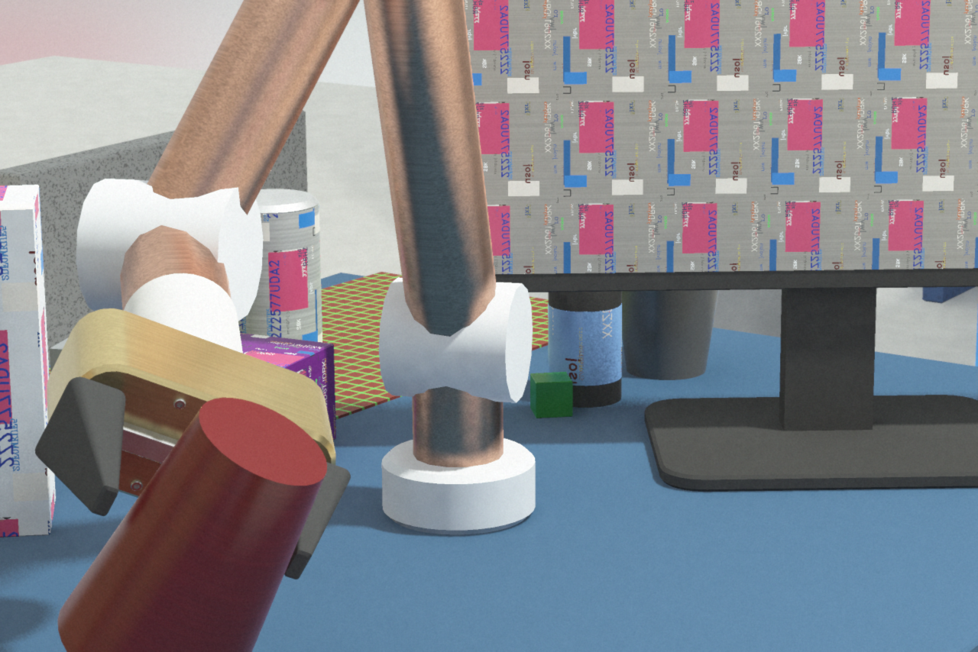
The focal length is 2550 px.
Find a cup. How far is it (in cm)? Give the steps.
Location: (202, 539)
Opposite edges: (134, 504), (272, 601)
Apparent span = √((272 − 134)² + (601 − 504)²) = 169 px
Real span ≈ 6.8 cm
Depth = focal length × real span / apparent span = 2550 × 6.8 / 169 = 102.6 cm
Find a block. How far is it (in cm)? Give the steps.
Location: (551, 395)
Opposite edges: (551, 372), (551, 417)
Apparent span = 417 − 372 = 45 px
Real span ≈ 2.9 cm
Depth = focal length × real span / apparent span = 2550 × 2.9 / 45 = 164.3 cm
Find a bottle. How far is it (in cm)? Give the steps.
Location: (587, 344)
Opposite edges: (548, 349), (621, 349)
Apparent span = 621 − 548 = 73 px
Real span ≈ 4.8 cm
Depth = focal length × real span / apparent span = 2550 × 4.8 / 73 = 167.7 cm
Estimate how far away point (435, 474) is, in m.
1.421
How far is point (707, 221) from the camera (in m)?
1.539
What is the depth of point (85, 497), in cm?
103.7
